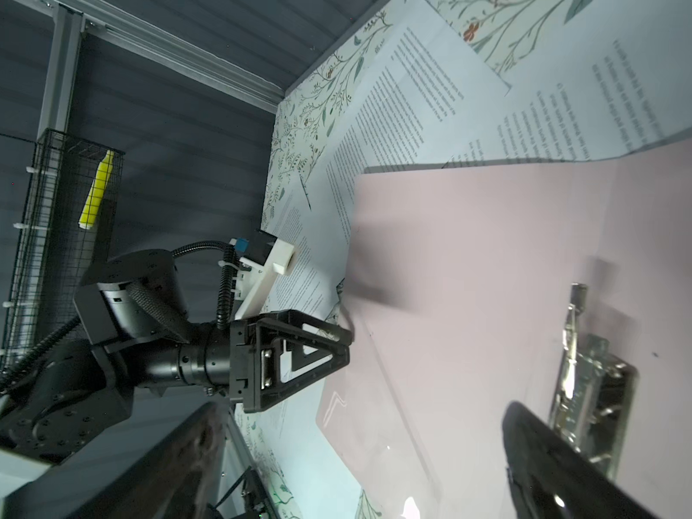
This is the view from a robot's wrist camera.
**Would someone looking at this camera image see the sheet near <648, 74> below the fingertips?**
Nope

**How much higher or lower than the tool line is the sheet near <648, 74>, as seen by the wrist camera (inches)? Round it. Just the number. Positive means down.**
-4

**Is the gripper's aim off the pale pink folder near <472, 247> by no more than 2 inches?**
Nope

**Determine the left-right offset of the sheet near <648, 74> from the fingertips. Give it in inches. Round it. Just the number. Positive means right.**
6

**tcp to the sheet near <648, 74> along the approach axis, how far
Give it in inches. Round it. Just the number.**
5

